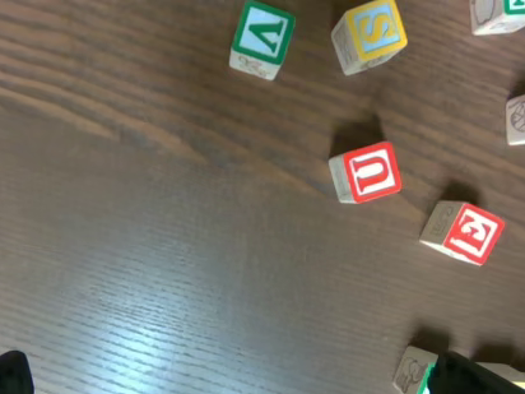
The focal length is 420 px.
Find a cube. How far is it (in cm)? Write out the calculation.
Pixel: (268, 23)
Edges: (237, 32), (286, 49)
Size in pixels = √((286 − 237)² + (49 − 32)²) = 52 px
True size ≈ 2.9 cm
Distance from the camera = focal length × true size / size in pixels = 420 × 2.9 / 52 = 23.4 cm
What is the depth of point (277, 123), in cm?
26.7
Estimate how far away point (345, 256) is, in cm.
27.6
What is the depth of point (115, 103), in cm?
26.2
